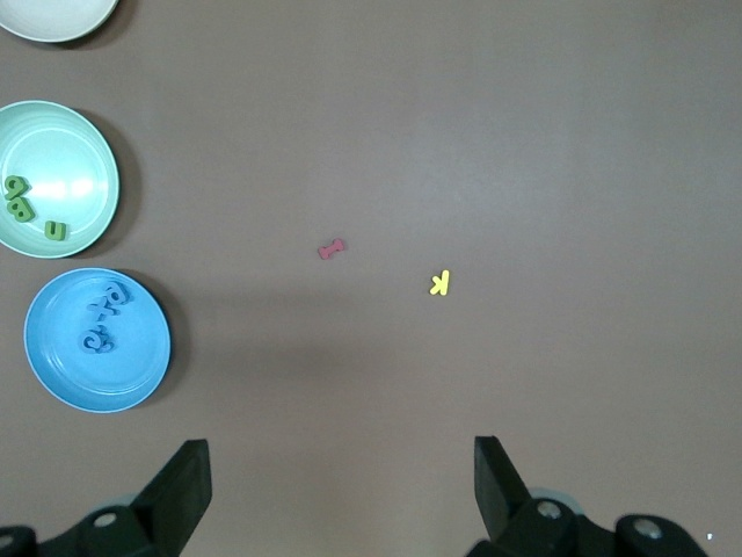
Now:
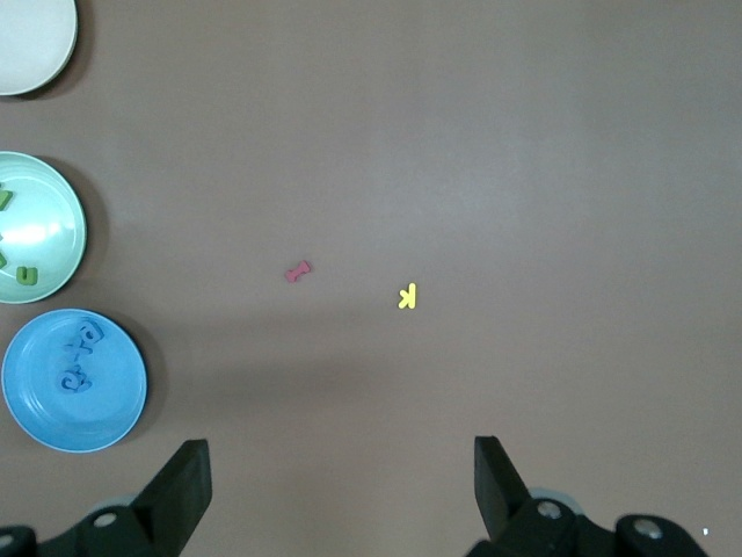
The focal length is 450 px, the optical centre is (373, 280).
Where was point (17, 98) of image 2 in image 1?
[56, 46]
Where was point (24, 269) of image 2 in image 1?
[53, 224]
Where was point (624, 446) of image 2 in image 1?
[638, 447]
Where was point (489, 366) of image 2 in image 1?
[514, 358]
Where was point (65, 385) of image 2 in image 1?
[87, 345]
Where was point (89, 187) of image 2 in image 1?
[125, 145]
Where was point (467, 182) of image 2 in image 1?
[511, 173]
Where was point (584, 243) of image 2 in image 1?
[621, 243]
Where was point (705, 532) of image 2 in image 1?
[709, 536]
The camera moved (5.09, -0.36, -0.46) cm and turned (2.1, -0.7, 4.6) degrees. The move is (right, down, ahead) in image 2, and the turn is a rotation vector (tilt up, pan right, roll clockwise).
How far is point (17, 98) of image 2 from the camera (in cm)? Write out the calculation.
Same point in image 1: (56, 46)
Lens distortion: small
With the camera's turn undone = (56, 46) rotated by (-2.1, 0.7, -4.6) degrees = (53, 94)
Parallax in x = 53 - 17 = 36 px
Pixels from centre = 53 - 373 = -320 px
Depth = (focal length * move right - pixels from centre * move ahead) / parallax = (450 * 5.09 - (-320) * (-0.46)) / 36 = (2290.5 - 147.2) / 36 = 2143.3 / 36 = 59.5 cm
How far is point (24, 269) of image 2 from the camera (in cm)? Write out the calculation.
Same point in image 1: (53, 224)
Lens distortion: small
With the camera's turn undone = (53, 224) rotated by (-2.1, 0.7, -4.6) degrees = (59, 266)
Parallax in x = 59 - 24 = 35 px
Pixels from centre = 59 - 373 = -314 px
Depth = (focal length * move right - pixels from centre * move ahead) / parallax = (450 * 5.09 - (-314) * (-0.46)) / 35 = (2290.5 - 144.44) / 35 = 2146.06 / 35 = 61.3 cm
